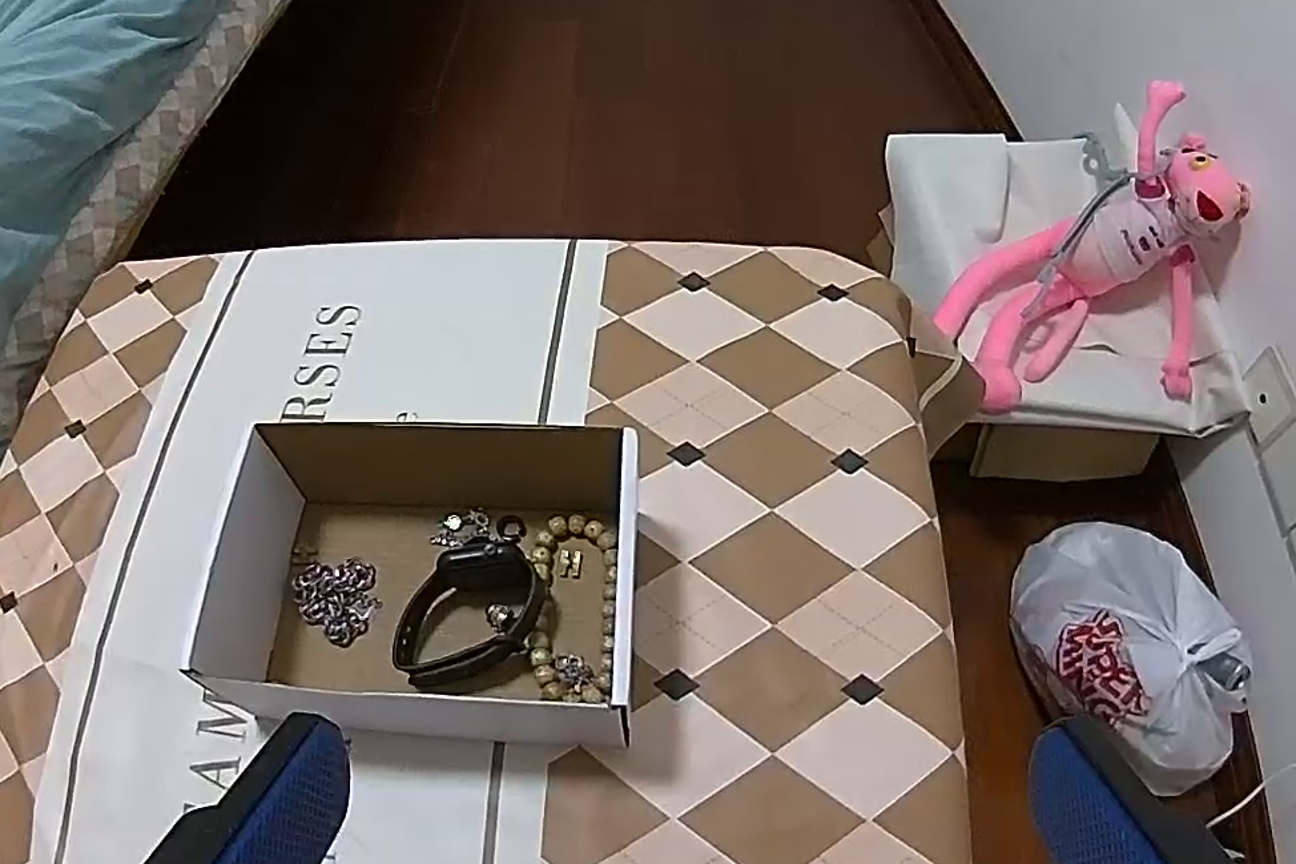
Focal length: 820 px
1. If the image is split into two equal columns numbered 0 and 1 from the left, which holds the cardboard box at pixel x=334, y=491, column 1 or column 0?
column 0
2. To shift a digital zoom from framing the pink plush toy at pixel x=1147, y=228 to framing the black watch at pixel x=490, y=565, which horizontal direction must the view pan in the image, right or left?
left
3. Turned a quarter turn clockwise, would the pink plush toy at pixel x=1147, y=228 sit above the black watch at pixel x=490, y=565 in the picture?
no
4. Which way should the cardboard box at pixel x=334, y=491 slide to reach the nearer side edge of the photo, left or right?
left
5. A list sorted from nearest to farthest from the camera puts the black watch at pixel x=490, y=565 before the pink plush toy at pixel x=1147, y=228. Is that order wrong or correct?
correct
